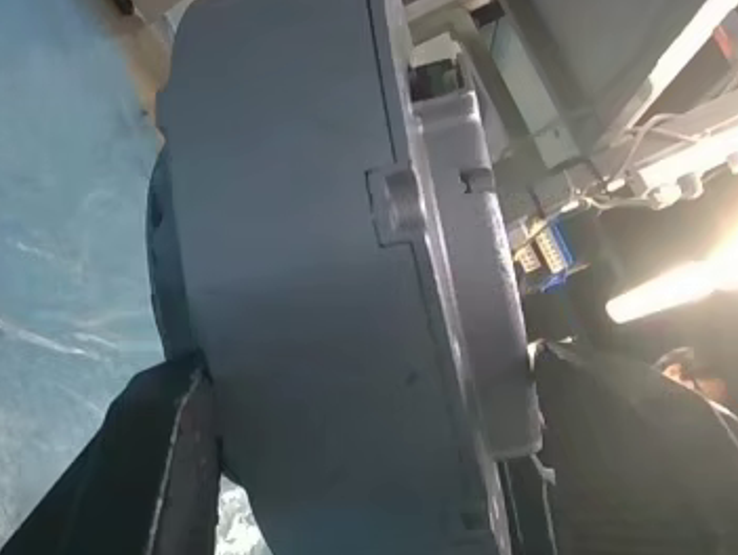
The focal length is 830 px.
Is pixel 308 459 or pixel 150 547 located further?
pixel 308 459

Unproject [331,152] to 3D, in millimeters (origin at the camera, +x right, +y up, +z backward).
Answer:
(-4, 14, -96)

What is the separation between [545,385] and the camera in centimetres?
9.9

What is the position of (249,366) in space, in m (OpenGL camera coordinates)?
(-0.013, -0.010, -0.093)

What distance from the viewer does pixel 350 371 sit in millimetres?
95

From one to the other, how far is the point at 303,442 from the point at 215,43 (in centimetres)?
5.2

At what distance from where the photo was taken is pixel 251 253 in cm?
9.0

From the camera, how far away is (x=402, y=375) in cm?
9.5

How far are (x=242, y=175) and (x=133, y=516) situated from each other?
0.137ft

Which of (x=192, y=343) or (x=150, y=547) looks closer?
(x=150, y=547)

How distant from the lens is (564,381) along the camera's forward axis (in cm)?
9.5

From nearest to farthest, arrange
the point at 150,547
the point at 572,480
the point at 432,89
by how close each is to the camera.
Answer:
the point at 150,547, the point at 572,480, the point at 432,89

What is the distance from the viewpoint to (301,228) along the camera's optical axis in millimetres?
92

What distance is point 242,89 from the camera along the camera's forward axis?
0.329 ft

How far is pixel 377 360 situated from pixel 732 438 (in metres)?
0.037

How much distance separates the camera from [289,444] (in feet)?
0.319

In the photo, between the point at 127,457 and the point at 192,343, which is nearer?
the point at 127,457

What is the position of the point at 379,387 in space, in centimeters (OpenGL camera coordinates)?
(0.1, -1.3, -9.6)

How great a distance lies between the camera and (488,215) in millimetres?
105

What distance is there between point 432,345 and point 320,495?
0.024 metres

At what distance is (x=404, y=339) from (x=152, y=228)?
0.040m

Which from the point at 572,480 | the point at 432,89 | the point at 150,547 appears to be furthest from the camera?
the point at 432,89
